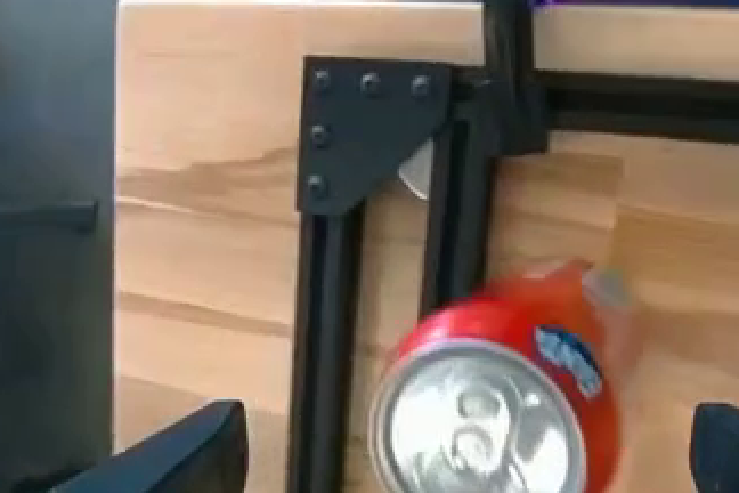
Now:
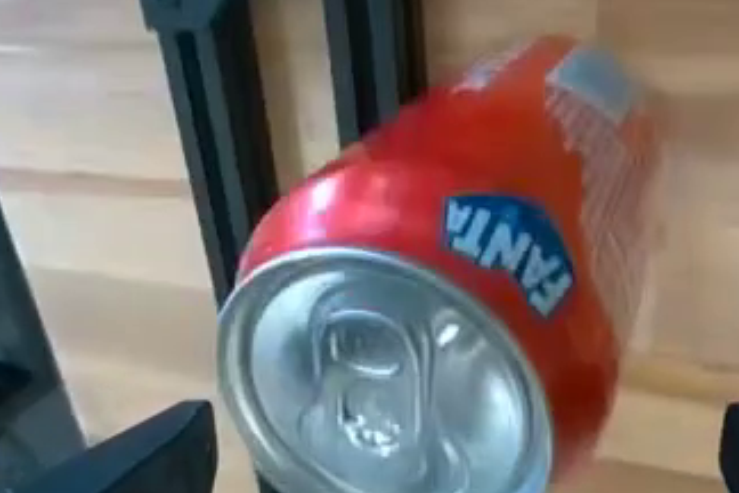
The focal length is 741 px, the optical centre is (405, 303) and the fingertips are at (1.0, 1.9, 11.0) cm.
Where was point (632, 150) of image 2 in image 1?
[630, 336]
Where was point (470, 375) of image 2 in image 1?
[538, 431]
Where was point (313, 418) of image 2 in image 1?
[428, 454]
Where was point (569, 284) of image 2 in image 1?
[600, 385]
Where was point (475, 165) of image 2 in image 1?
[551, 312]
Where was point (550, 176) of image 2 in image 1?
[589, 327]
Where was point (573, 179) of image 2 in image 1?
[600, 333]
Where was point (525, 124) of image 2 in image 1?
[573, 300]
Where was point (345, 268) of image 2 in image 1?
[475, 355]
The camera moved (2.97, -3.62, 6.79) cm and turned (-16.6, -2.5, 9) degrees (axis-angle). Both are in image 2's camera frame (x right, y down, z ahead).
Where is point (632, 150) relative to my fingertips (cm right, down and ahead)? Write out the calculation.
In image 1: (630, 336)
Lens distortion: small
Without the rotation = (630, 336) rotated by (16.6, 2.5, -9) degrees = (660, 76)
Disparity in y = 76 − 150 = -74 px
Pixels from centre = 76 − 303 = -227 px
Depth = (focal length × move down − pixels from centre × move ahead) ÷ disparity = (741 × (-3.62) − (-227) × 6.79) ÷ (-74) = (-2682.42 − (-1541.33)) ÷ (-74) = -1141.09 ÷ (-74) = 15.4 cm
Right of the camera = (x − centre x) × depth ÷ focal length = (632 − 405) × 15.4 ÷ 741 = 4.7 cm
Down from the camera = (y − centre y) × depth ÷ focal length = (150 − 303) × 15.4 ÷ 741 = -3.2 cm
Offset = (right, down, depth) − fingertips = (4.7, -3.2, 15.4) − (1.0, 1.9, 11.0) = (3.7, -5.1, 4.4) cm
Would closing now pinch that exact spot? no
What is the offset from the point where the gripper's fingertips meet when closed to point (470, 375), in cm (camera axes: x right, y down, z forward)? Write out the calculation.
In image 1: (538, 431)
Lens distortion: small
Without the rotation = (538, 431) rotated by (16.6, 2.5, -9) degrees = (573, 191)
Disparity in y = 191 − 375 = -184 px
Pixels from centre = 191 − 303 = -112 px
Depth = (focal length × move down − pixels from centre × move ahead) ÷ disparity = (741 × (-3.62) − (-112) × 6.79) ÷ (-184) = (-2682.42 − (-760.48)) ÷ (-184) = -1921.94 ÷ (-184) = 10.4 cm
Right of the camera = (x − centre x) × depth ÷ focal length = (470 − 405) × 10.4 ÷ 741 = 0.9 cm
Down from the camera = (y − centre y) × depth ÷ focal length = (375 − 303) × 10.4 ÷ 741 = 1.0 cm
Offset = (right, down, depth) − fingertips = (0.9, 1.0, 10.4) − (1.0, 1.9, 11.0) = (-0.1, -0.9, -0.6) cm
Would closing now pinch that exact spot? maybe
